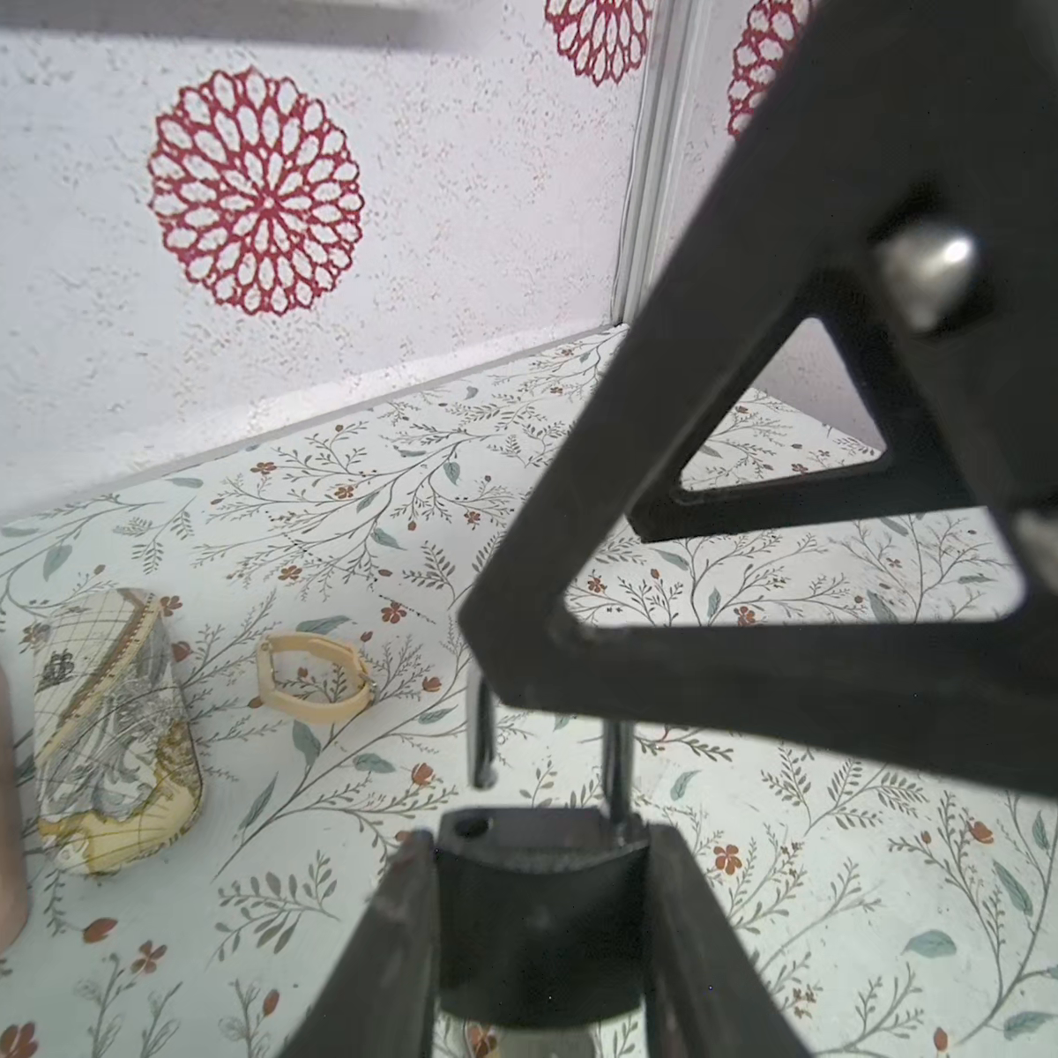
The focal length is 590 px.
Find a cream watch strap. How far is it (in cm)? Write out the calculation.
Position in the image: (313, 644)
Edges: (314, 634), (314, 726)
Size in pixels = 726 - 634 = 92 px
True size ≈ 5.2 cm
Depth = focal length × true size / size in pixels = 590 × 5.2 / 92 = 33.3 cm
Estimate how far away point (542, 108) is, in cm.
61.0
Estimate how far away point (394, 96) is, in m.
0.512
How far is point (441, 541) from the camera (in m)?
0.450
